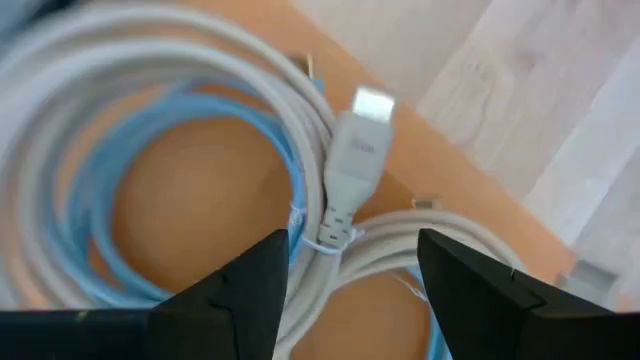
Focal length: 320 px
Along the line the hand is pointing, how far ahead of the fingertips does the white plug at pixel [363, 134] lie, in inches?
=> The white plug at pixel [363, 134] is 0.5in ahead.
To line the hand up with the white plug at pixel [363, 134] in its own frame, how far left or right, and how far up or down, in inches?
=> Move the gripper 0.1in right and 1.3in up.
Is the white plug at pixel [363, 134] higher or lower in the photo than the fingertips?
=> In the photo, the white plug at pixel [363, 134] appears higher than the fingertips.
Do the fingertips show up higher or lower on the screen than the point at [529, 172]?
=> The fingertips are lower in the photo.
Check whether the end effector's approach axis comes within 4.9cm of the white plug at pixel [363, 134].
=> Yes
